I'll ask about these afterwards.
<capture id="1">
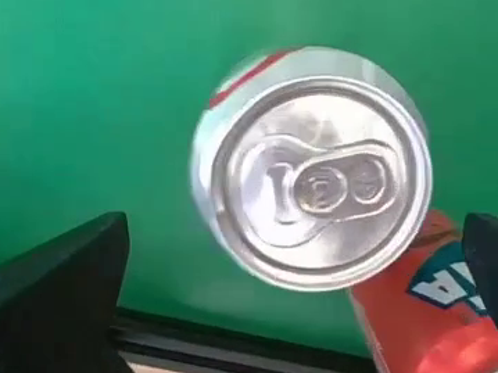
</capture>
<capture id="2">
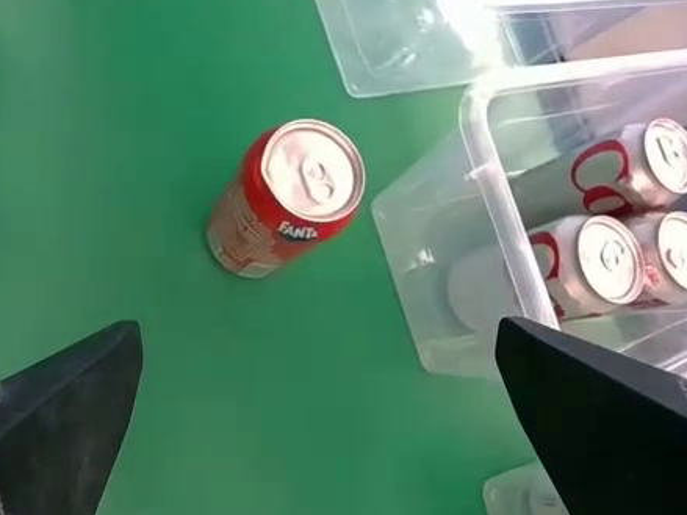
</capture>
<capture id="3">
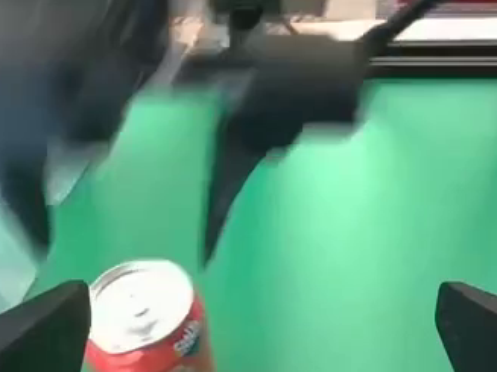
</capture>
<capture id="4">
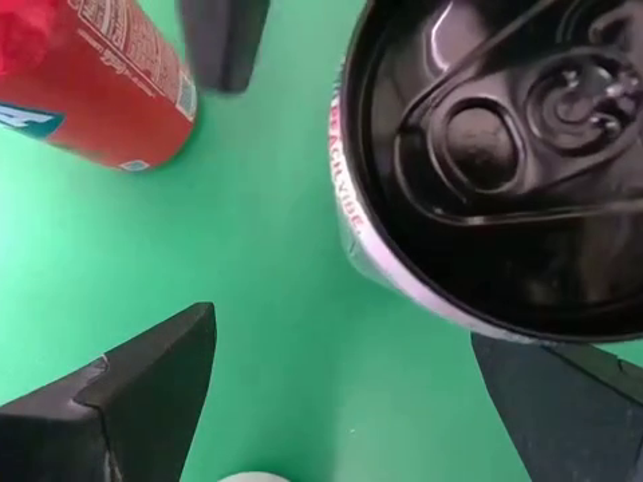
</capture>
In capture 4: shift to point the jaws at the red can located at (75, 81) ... Left by 7.9 centimetres, then up by 5.8 centimetres
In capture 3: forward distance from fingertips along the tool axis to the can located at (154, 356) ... 9.2 centimetres
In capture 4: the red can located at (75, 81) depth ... 12.8 centimetres
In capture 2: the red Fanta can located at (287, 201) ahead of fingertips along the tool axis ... 14.8 centimetres
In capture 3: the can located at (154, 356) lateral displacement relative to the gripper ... Left by 4.1 centimetres
